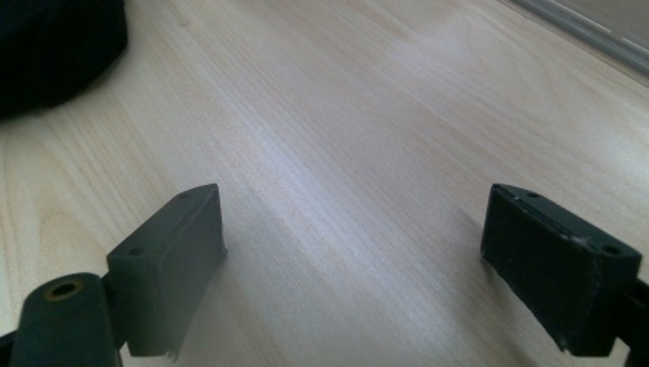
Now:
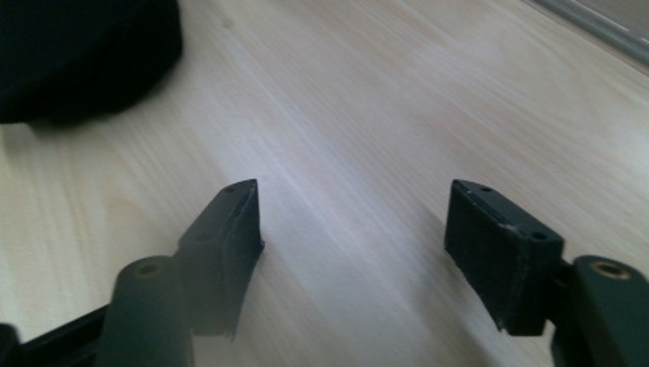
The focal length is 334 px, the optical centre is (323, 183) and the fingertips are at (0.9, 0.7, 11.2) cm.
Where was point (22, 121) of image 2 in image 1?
out of view
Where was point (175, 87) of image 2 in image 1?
[121, 87]
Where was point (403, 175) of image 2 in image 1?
[363, 177]
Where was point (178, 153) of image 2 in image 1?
[122, 158]
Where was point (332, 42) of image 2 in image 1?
[293, 39]
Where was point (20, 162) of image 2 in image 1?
out of view
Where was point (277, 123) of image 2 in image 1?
[231, 124]
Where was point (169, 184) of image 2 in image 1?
[110, 191]
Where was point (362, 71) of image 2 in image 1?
[322, 68]
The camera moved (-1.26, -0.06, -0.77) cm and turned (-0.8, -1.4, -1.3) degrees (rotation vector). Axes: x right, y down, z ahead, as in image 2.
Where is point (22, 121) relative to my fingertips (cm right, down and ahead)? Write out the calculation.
Same point in image 1: out of view, so can't triangulate
Depth by eye ≈ 12.6 cm
Right of the camera ≈ -11.5 cm
Down from the camera ≈ -2.4 cm
From the fingertips = (right, down, depth) - fingertips = (-11.5, -2.4, 12.6) - (0.9, 0.7, 11.2) = (-12.4, -3.1, 1.4) cm
Between the fingers? no
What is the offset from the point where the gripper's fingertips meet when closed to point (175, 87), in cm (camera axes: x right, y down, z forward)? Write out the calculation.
Same point in image 1: (121, 87)
Lens distortion: small
With the camera's turn undone = (121, 87) rotated by (0.8, 1.4, 1.3) degrees = (133, 79)
Parallax in x = 133 - 175 = -42 px
Pixels from centre = 133 - 323 = -190 px
Depth = (focal length · move right - pixels from centre · move ahead) / parallax = (334 · (-1.26) - (-190) · (-0.77)) / (-42) = (-420.84 - 146.3) / (-42) = -567.14 / (-42) = 13.5 cm
Right of the camera = (x - centre x) · depth / focal length = (175 - 323) · 13.5 / 334 = -6.0 cm
Down from the camera = (y - centre y) · depth / focal length = (87 - 183) · 13.5 / 334 = -3.9 cm
From the fingertips = (right, down, depth) - fingertips = (-6.0, -3.9, 13.5) - (0.9, 0.7, 11.2) = (-6.9, -4.6, 2.3) cm
Between the fingers? no
